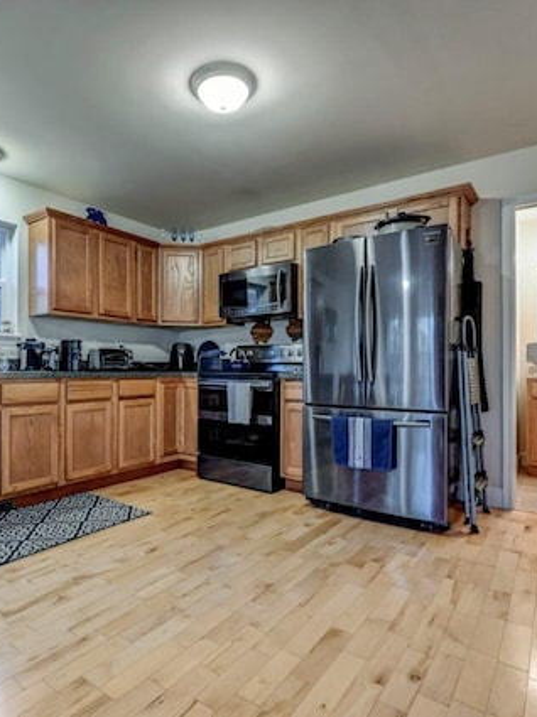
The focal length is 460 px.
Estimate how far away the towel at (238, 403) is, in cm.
378.1
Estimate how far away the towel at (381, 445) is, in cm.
283.8
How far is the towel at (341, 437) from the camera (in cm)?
300.2
